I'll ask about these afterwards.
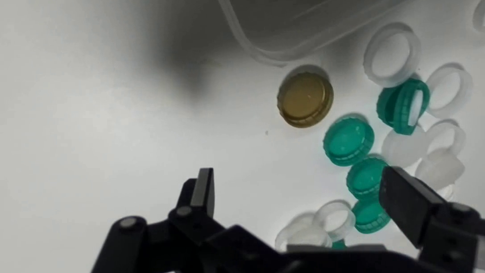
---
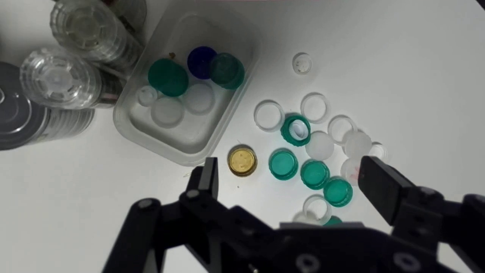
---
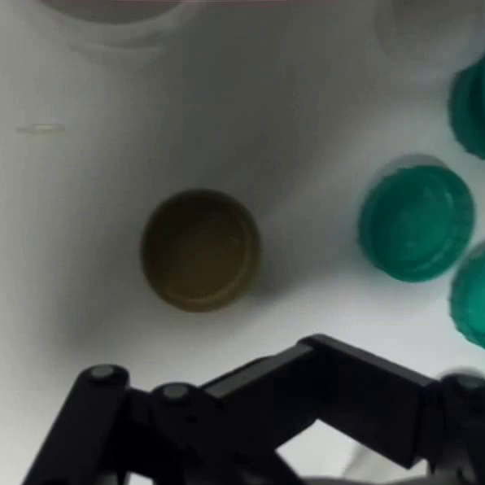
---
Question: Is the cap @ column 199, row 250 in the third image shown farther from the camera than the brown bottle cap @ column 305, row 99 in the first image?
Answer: nope

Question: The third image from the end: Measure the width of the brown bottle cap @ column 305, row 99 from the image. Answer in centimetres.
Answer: 4.3 centimeters

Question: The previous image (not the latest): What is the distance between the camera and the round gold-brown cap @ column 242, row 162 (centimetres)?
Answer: 35.2 centimeters

